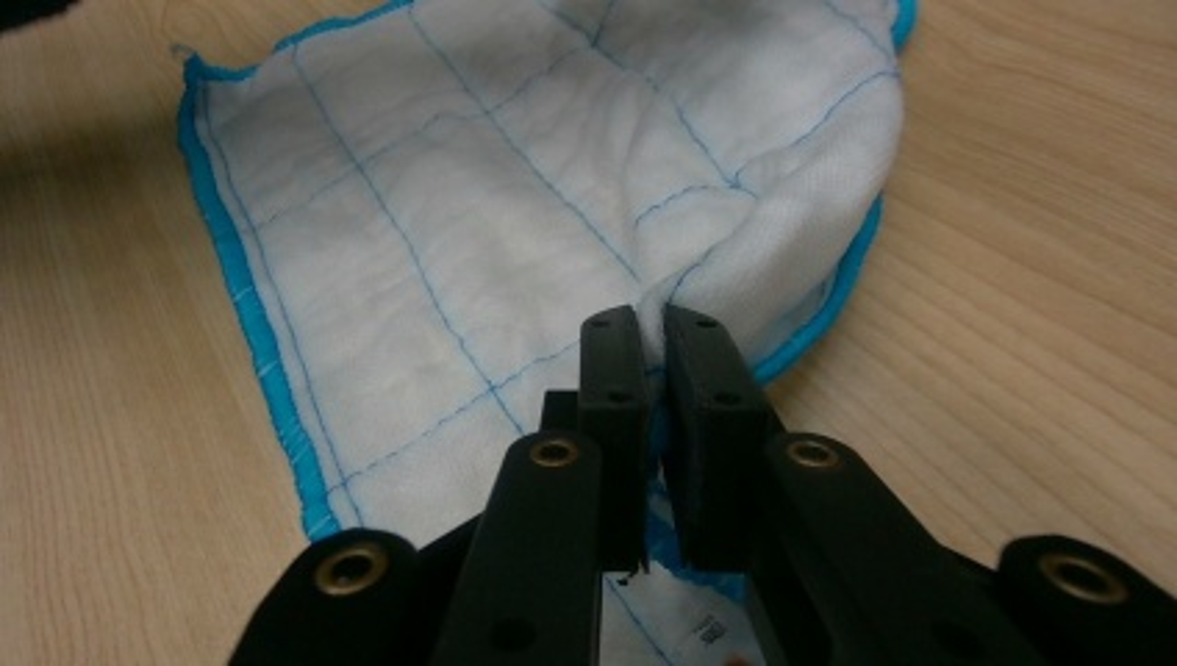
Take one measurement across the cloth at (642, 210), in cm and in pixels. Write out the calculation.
Actual size ~ 17.0 cm
Edges: (242, 318), (894, 143)
Size in the image = sqrt((894 - 242)**2 + (318 - 143)**2) = 675 px
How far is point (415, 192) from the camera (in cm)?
17.6
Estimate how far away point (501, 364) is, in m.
0.127
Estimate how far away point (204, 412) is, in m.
0.150
